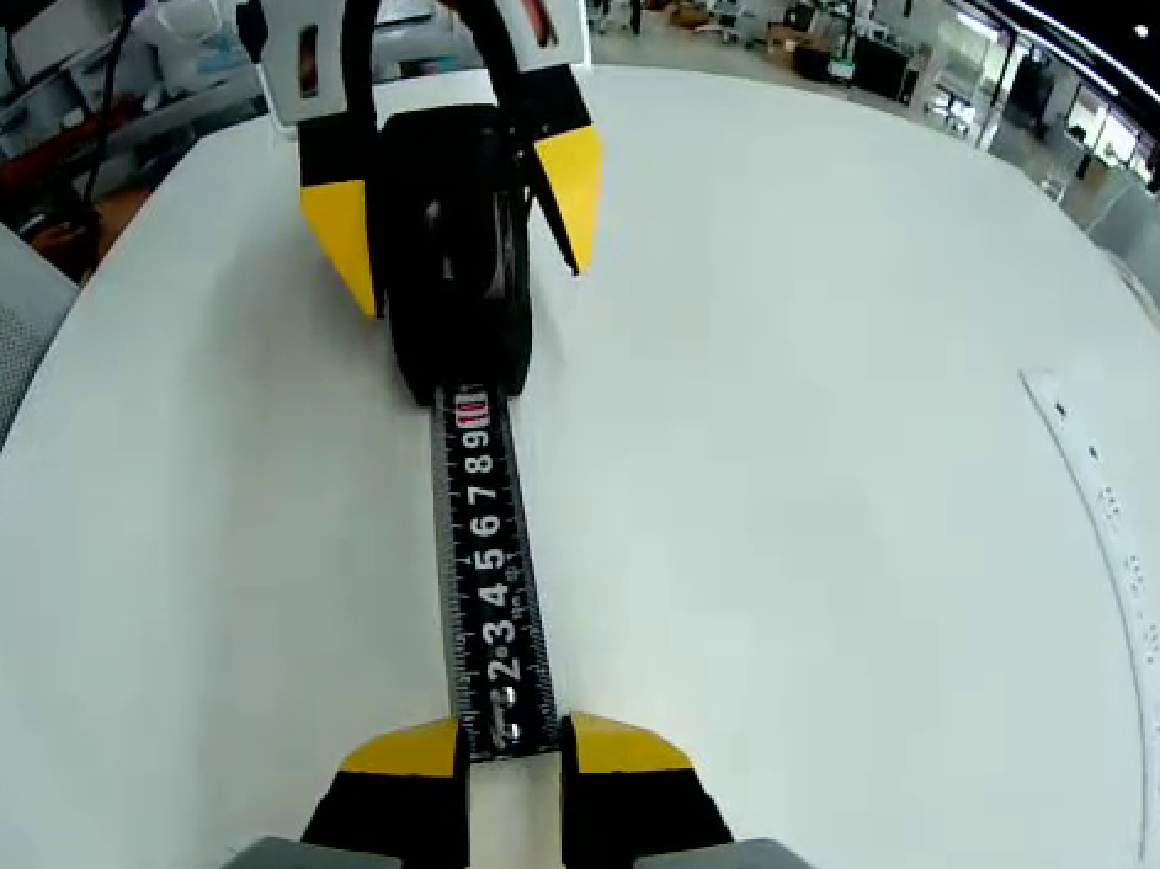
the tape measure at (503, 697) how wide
Looks like 2.4cm.
